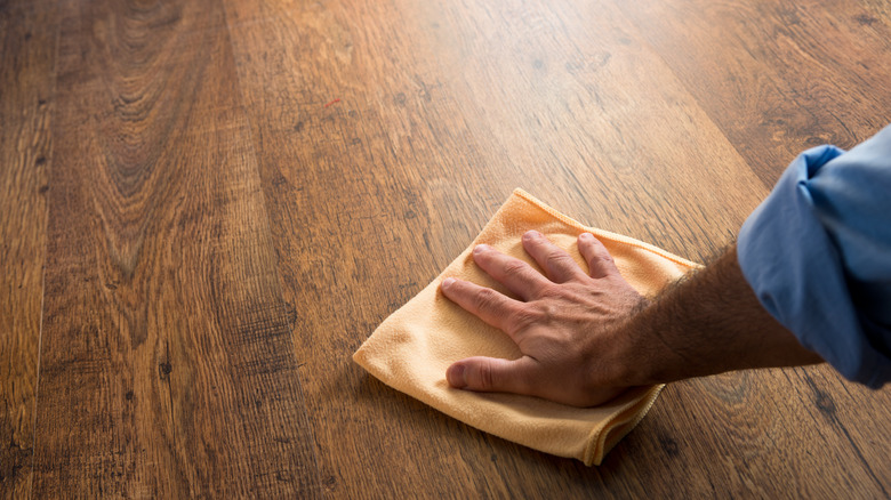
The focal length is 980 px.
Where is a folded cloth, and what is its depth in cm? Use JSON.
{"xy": [463, 337], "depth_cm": 84.8}
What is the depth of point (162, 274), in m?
0.94
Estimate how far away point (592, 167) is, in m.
0.99
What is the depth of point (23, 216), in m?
1.02
